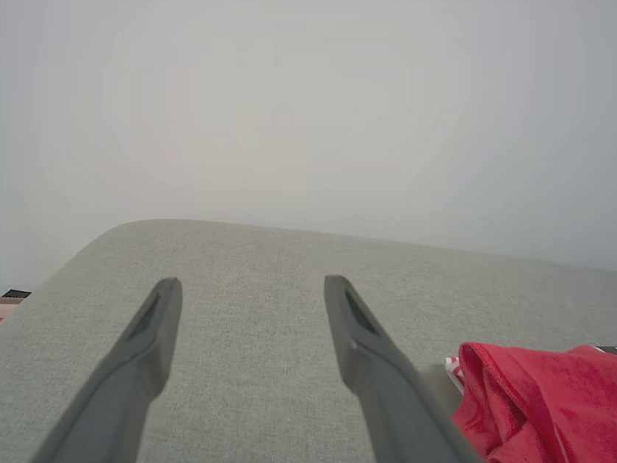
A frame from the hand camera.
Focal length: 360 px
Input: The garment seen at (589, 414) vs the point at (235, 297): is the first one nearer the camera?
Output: yes
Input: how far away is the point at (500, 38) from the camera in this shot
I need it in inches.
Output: 23.4 inches
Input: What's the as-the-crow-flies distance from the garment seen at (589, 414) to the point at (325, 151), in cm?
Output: 53.9 centimetres
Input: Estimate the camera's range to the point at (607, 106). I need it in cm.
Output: 65.4 centimetres
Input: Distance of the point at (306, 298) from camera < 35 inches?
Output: yes
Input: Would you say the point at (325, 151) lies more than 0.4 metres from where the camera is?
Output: yes
